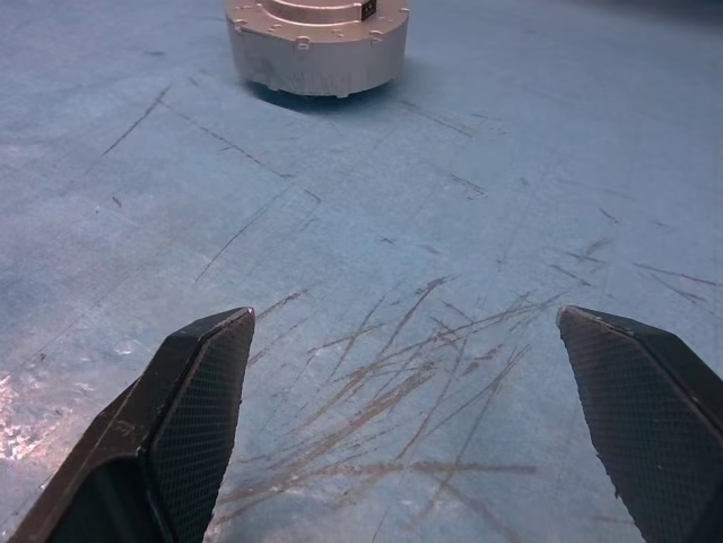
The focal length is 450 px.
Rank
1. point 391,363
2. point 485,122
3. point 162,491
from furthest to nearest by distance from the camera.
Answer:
1. point 485,122
2. point 391,363
3. point 162,491

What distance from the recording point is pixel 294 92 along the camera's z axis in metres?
0.231

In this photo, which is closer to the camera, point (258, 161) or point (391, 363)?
point (391, 363)

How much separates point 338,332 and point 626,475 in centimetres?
8.8

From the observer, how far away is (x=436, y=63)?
0.287 m

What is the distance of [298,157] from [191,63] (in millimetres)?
115

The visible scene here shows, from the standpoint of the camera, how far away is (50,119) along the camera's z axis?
0.705 feet

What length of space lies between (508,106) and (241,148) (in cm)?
15.3

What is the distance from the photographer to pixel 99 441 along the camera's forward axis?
0.061 metres

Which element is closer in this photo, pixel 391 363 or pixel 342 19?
pixel 391 363

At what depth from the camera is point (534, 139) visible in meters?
0.233

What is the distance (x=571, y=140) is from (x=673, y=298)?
106 mm

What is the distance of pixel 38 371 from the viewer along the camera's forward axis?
0.129 meters

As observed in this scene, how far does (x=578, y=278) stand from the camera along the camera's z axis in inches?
6.61

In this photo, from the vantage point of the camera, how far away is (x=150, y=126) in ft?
0.710

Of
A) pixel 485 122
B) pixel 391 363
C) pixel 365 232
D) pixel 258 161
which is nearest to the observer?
pixel 391 363

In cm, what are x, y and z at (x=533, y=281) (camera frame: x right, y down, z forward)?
(6.5, 0.3, 16.6)

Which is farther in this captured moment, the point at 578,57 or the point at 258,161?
the point at 578,57

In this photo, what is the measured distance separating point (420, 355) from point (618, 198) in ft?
0.433

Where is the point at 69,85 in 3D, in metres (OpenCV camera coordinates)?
(-0.155, -0.101, 0.238)

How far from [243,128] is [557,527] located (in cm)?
20.4

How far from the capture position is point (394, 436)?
124 millimetres

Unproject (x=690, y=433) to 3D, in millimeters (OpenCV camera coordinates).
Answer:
(48, 23, 64)
